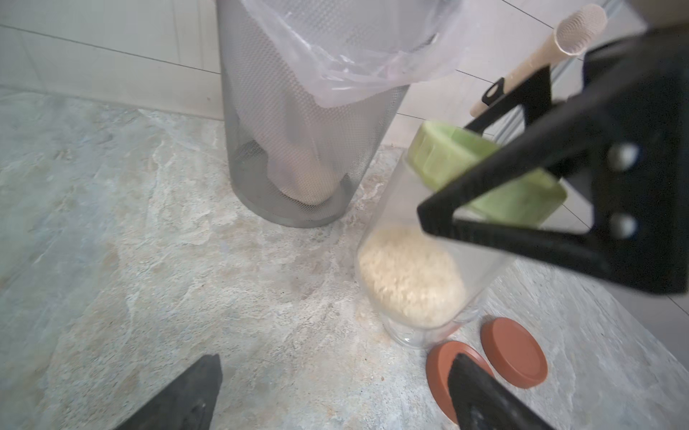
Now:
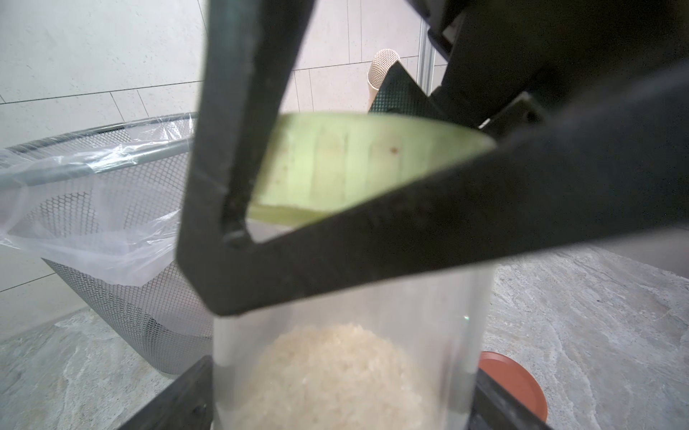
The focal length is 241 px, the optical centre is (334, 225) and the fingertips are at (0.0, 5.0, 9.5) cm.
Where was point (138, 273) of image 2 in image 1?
[328, 93]
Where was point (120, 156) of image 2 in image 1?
out of view
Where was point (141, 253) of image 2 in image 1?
[343, 76]
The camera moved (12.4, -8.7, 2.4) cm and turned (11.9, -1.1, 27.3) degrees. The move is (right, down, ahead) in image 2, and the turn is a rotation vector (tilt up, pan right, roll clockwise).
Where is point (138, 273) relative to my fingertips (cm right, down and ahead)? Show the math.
Same point in image 1: (328, 93)
Lens distortion: small
With the camera's turn undone = (328, 93) rotated by (-11.9, 1.1, -27.3) degrees = (289, 165)
Disparity in x = 289 - 138 = 151 px
Pixels from centre = 289 - 334 = -45 px
Depth = (focal length * move right - pixels from centre * move ahead) / disparity = (241 * 12.4 - (-45) * 2.4) / 151 = (2988.4 - (-108)) / 151 = 3096.4 / 151 = 20.5 cm
Right of the camera: about -16.7 cm
Down from the camera: about 3.8 cm
From the fingertips = (right, down, depth) - fingertips = (-16.7, 3.8, 20.5) - (0.0, 5.0, 9.5) = (-16.7, -1.2, 11.0) cm
Between the fingers? no
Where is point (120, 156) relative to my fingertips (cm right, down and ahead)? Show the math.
Same point in image 1: out of view, so can't triangulate
Depth by eye: about 17.6 cm
Right of the camera: about -15.6 cm
Down from the camera: about -4.8 cm
From the fingertips = (right, down, depth) - fingertips = (-15.6, -4.8, 17.6) - (0.0, 5.0, 9.5) = (-15.6, -9.8, 8.1) cm
Between the fingers? no
